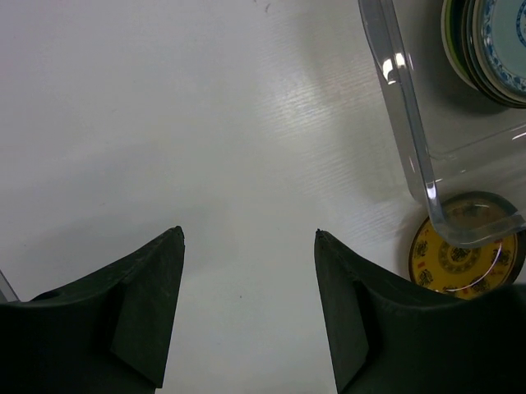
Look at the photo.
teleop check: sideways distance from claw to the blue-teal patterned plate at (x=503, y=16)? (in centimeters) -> It's 22.3 cm to the right.
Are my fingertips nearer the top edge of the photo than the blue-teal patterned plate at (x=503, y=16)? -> No.
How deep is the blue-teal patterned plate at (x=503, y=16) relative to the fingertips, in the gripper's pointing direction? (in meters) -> 0.227 m.
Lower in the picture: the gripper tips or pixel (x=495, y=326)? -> In the picture, pixel (x=495, y=326) appears lower than the gripper tips.
